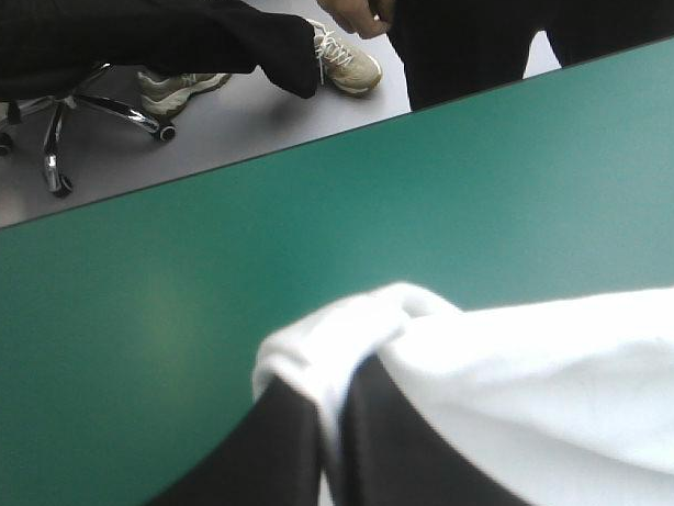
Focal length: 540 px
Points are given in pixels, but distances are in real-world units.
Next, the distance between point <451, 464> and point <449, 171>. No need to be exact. 28 centimetres
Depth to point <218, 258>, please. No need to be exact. 34 centimetres
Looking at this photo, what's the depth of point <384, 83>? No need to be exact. 134 centimetres
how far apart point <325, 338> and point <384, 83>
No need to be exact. 131 centimetres
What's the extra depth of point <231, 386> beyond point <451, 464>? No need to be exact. 23 centimetres
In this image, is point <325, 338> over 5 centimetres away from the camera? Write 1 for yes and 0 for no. 1
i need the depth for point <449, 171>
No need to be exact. 34 centimetres
